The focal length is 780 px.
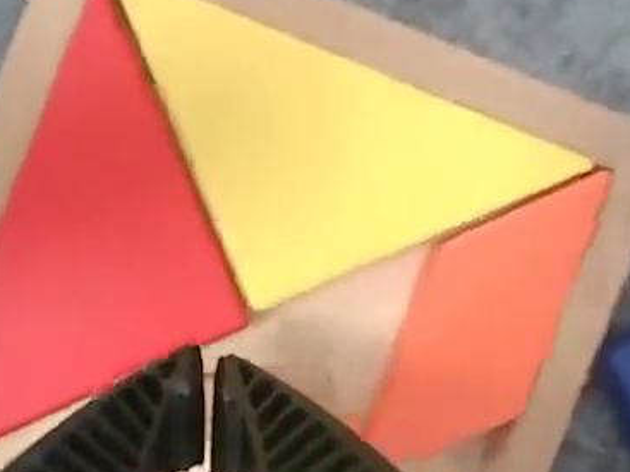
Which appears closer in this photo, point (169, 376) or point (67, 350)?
point (169, 376)

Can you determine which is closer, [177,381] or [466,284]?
[177,381]

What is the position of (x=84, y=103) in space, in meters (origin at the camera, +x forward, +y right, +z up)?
(0.142, -0.043, 0.025)

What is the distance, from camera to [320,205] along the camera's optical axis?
0.146 meters

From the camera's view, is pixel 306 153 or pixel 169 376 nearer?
pixel 169 376

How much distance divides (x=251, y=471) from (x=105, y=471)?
0.063 ft

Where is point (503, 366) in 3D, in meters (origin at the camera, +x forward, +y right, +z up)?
(0.149, 0.035, -0.024)

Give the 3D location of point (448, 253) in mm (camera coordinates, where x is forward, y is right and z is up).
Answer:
(149, 25, -3)

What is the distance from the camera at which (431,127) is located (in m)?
0.148

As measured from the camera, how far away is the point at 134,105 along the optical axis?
0.467ft

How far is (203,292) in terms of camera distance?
0.143 meters

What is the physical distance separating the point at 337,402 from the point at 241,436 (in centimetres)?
4.2

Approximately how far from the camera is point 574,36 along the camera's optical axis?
0.519 ft

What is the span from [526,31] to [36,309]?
108 mm

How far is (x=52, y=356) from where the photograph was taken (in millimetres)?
141

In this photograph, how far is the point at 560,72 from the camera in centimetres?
15.8

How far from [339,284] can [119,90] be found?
0.055 metres

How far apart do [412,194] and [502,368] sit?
36 mm

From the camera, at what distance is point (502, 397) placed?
0.149m

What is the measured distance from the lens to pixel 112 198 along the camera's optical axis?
0.467 feet

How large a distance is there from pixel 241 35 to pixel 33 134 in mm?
43
